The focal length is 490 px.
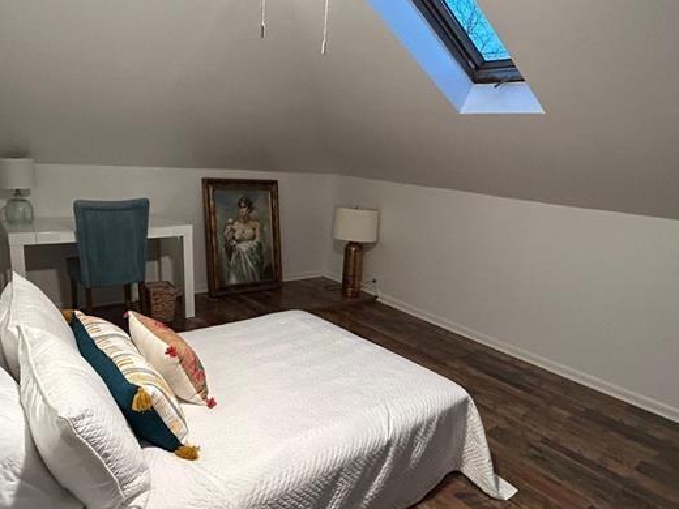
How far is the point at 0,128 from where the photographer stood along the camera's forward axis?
2.99m

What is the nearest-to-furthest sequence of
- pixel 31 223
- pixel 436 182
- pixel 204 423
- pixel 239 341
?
pixel 204 423, pixel 239 341, pixel 31 223, pixel 436 182

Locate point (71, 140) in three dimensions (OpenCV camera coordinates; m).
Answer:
(-1.83, -0.78, 3.29)

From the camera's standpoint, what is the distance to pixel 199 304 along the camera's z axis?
3993mm

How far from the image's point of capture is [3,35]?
2.40 metres

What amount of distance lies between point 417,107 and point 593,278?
58.2 inches

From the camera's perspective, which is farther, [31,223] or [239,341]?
[31,223]

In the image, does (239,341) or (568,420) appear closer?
(239,341)

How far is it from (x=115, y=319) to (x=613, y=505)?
10.4ft

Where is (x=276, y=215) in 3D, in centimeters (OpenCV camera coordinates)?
(-58, -35, 446)

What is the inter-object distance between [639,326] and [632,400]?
433 millimetres

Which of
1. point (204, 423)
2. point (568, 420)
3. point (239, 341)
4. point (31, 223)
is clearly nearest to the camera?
point (204, 423)

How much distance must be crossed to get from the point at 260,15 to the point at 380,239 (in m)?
2.19

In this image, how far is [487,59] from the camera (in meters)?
2.83

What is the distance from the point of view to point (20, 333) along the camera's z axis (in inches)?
53.2

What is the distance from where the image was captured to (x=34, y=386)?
115 cm

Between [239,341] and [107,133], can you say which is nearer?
[239,341]

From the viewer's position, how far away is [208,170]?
415 centimetres

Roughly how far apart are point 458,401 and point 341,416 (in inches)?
21.2

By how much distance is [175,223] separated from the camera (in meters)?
3.58

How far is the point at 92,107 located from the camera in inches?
120

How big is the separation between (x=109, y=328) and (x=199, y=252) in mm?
2619

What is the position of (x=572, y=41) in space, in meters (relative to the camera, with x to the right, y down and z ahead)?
(0.94, -0.87, 2.10)
